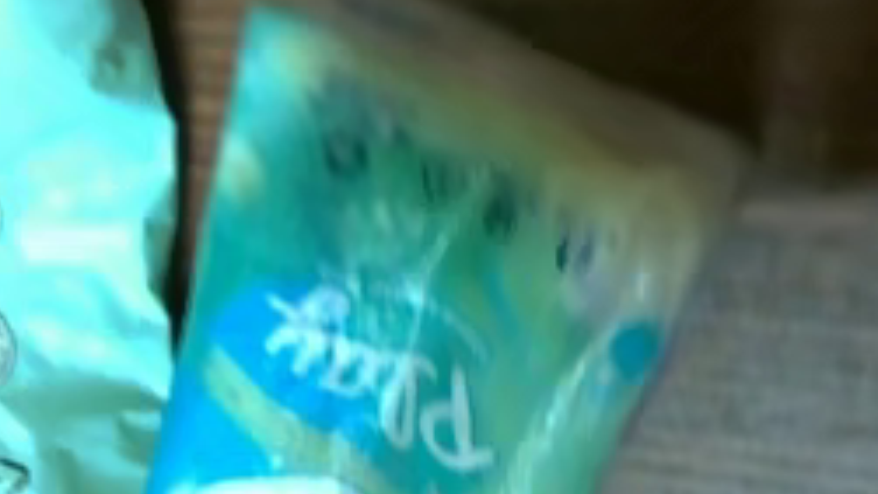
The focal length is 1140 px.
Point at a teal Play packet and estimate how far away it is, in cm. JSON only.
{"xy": [470, 208], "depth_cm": 11.1}
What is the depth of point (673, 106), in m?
0.12
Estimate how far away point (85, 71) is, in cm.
13.3
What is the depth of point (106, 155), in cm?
14.3
